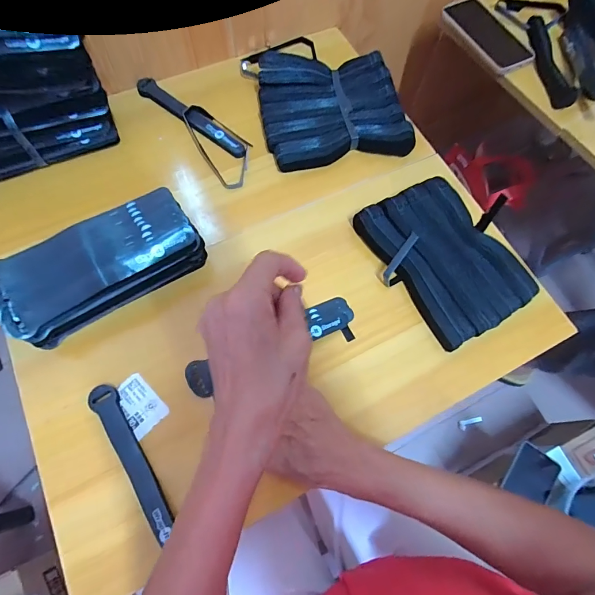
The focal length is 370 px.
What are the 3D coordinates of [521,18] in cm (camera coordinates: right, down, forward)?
(38.6, -48.1, 63.3)

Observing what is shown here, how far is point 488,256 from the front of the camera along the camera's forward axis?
1.480ft

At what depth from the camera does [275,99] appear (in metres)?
0.533

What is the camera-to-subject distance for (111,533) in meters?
0.352

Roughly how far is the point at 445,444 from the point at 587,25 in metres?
0.835

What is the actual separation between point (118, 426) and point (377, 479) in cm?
26.0

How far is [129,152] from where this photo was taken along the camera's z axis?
20.16 inches

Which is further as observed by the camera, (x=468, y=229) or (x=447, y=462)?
(x=447, y=462)

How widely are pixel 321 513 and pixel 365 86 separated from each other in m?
0.588

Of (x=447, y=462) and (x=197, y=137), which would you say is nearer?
(x=197, y=137)

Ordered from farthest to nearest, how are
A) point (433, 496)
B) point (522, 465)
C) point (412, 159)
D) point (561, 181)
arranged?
point (561, 181) → point (522, 465) → point (412, 159) → point (433, 496)

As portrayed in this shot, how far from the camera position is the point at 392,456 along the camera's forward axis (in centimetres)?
34.3

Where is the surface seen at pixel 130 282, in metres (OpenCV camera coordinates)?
(-0.175, -0.015, 0.385)

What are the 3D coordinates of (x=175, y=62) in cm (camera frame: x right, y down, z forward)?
(-18.3, -35.3, 55.2)

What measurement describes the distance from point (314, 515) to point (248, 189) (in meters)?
0.435

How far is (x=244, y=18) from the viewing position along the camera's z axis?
0.561m

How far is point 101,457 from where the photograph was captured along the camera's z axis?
377 mm

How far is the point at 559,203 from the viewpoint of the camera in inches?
41.60

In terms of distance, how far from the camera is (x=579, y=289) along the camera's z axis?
3.684 feet

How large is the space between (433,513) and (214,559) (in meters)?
0.201

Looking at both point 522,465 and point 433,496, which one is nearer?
point 433,496

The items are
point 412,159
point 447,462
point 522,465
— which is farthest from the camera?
point 447,462

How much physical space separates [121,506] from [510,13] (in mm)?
925
